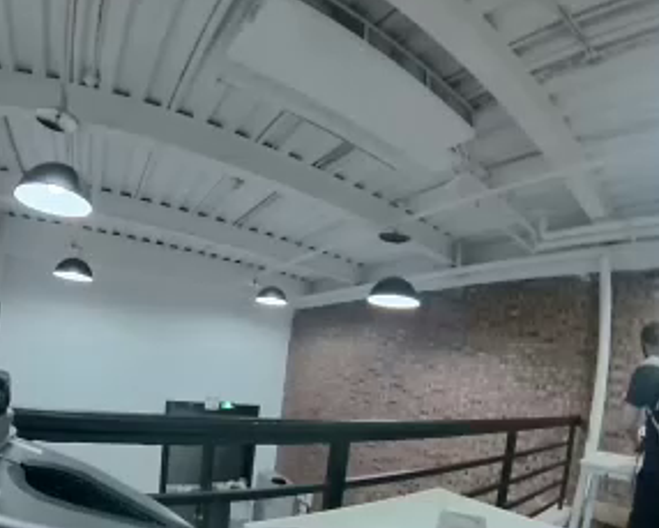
Query: Estimate the camera's range to the spot at pixel (111,374). (in m) Reply in plain English.
Result: Measured from the camera, the spot at pixel (111,374) is 4.55 metres away.
Query: Estimate the camera's range to the spot at pixel (153,250). (in m) Reply in plain English.
Result: Measured from the camera, the spot at pixel (153,250) is 5.29 metres away.
Query: Estimate the camera's range to the spot at pixel (245,277). (in m) Reply in plain English.
Result: Measured from the camera, the spot at pixel (245,277) is 6.14 metres away.
